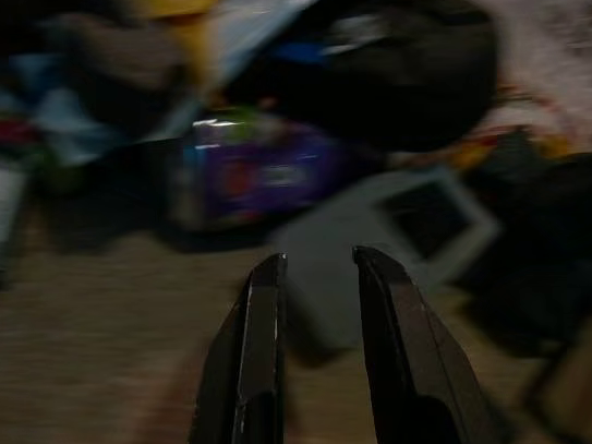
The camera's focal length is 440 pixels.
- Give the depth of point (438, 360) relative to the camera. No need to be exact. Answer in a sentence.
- In this image, the depth of point (438, 360) is roughly 7 centimeters.
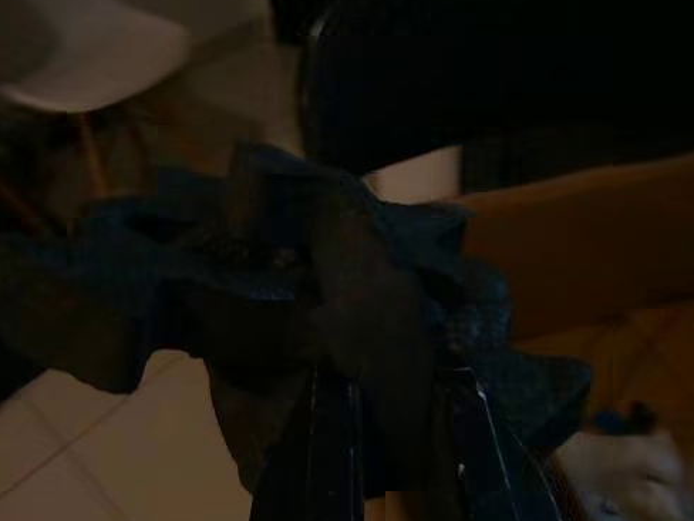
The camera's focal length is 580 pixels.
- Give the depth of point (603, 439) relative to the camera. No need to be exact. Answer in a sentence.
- In this image, the depth of point (603, 439) is roughly 46 centimeters.
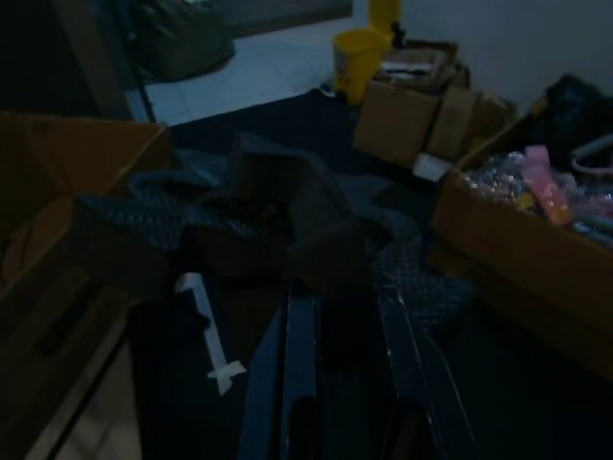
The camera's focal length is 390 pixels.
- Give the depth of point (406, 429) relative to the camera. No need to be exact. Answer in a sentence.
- In this image, the depth of point (406, 429) is roughly 7 centimeters.
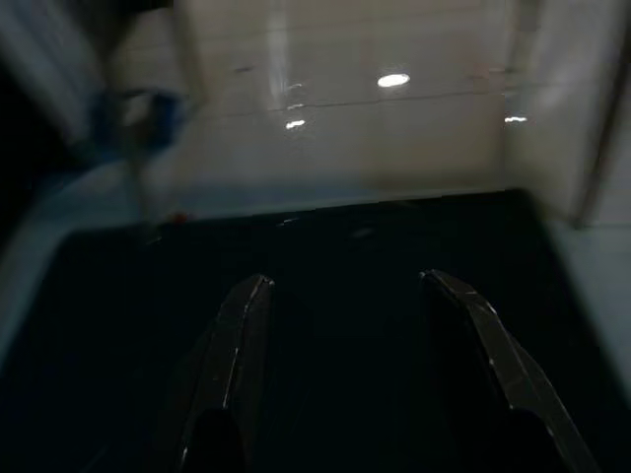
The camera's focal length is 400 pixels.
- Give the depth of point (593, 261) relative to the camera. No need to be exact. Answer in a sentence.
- In this image, the depth of point (593, 261) is roughly 89 centimeters.
